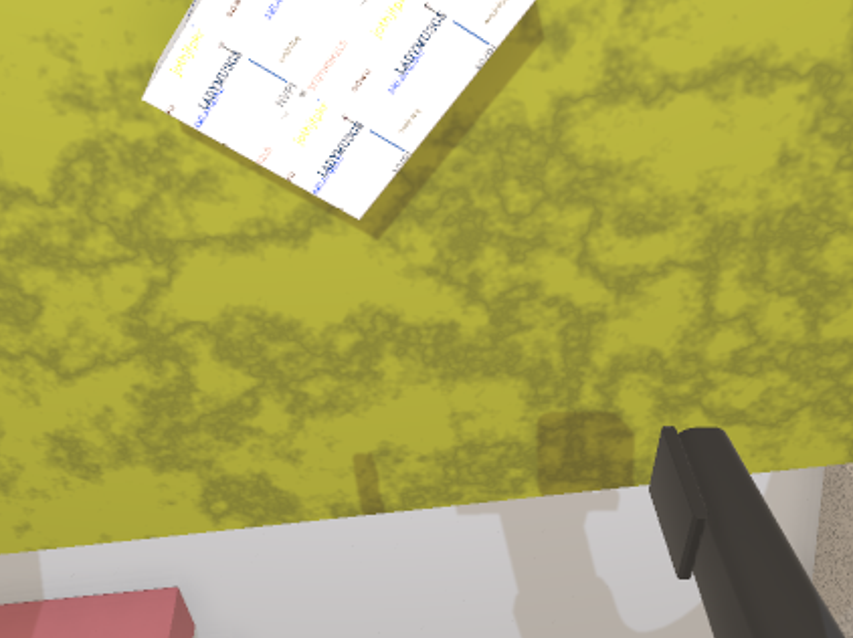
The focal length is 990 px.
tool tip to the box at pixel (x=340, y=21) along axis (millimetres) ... 265
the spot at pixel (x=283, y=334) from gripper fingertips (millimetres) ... 392
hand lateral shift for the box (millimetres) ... 11 to the right
